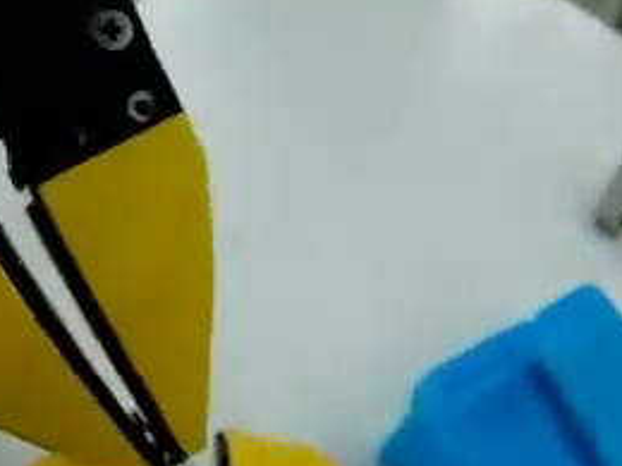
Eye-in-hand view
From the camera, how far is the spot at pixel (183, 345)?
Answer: Roughly 0.064m from the viewpoint.
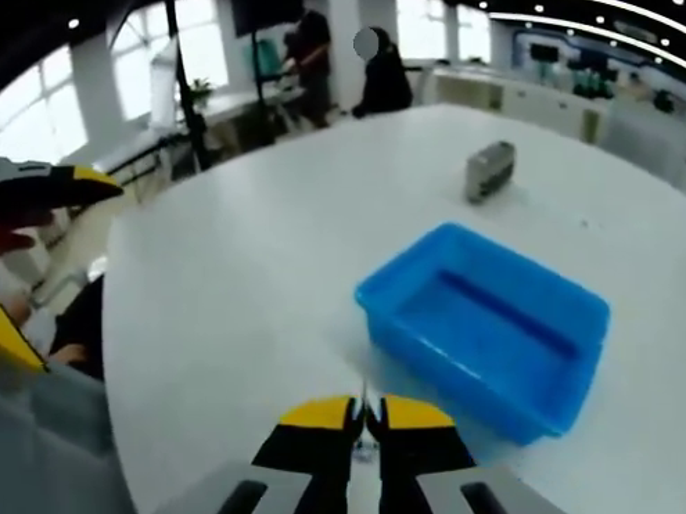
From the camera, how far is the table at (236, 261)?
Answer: Roughly 0.336m from the viewpoint.
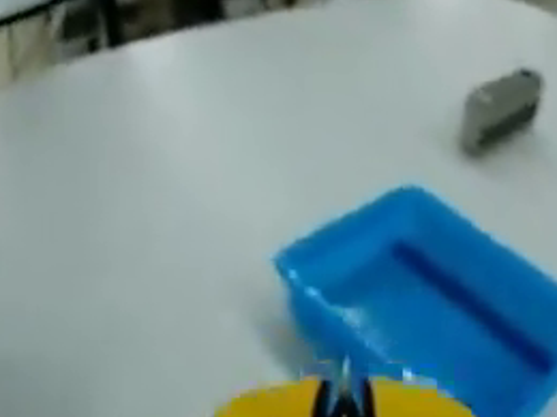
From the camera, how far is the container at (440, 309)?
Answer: Roughly 0.293m from the viewpoint.
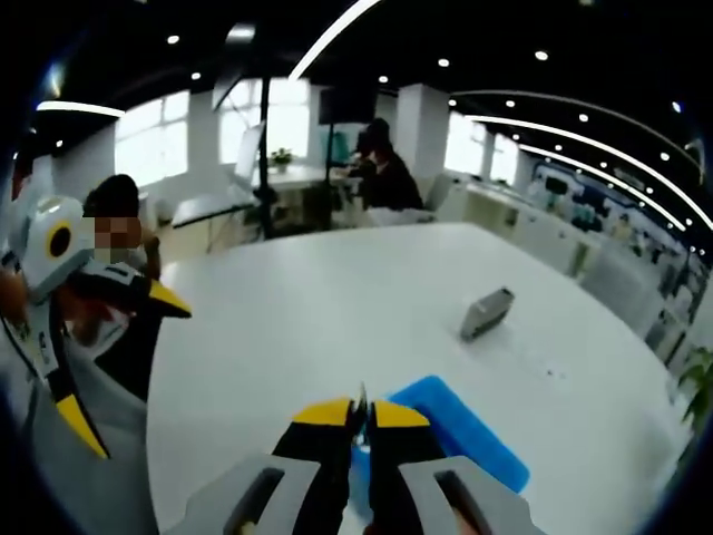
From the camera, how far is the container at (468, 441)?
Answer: Roughly 0.187m from the viewpoint.
